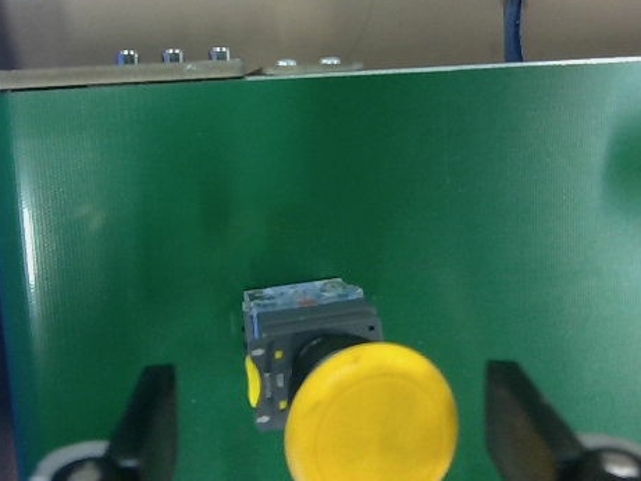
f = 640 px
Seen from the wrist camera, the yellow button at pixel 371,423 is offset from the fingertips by 0.8cm to the right.
